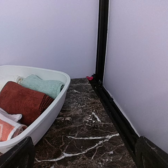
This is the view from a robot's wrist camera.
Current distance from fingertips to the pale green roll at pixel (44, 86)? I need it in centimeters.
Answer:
24.2 centimeters
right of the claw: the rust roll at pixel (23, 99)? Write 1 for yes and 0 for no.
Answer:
0
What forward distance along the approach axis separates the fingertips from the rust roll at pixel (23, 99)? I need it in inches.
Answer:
5.5 inches
